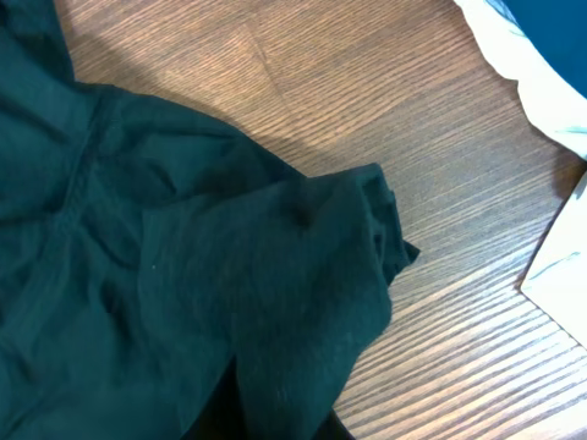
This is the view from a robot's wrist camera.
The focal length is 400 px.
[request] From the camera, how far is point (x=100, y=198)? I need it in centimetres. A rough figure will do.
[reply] 26 centimetres
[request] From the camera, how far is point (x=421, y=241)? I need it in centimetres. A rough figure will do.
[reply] 27 centimetres
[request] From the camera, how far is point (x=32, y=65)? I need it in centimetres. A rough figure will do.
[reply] 26 centimetres
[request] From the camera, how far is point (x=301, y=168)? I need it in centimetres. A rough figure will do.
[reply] 27 centimetres
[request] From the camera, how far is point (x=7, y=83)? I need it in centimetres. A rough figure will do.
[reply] 26 centimetres
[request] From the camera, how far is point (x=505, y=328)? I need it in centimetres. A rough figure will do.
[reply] 27 centimetres
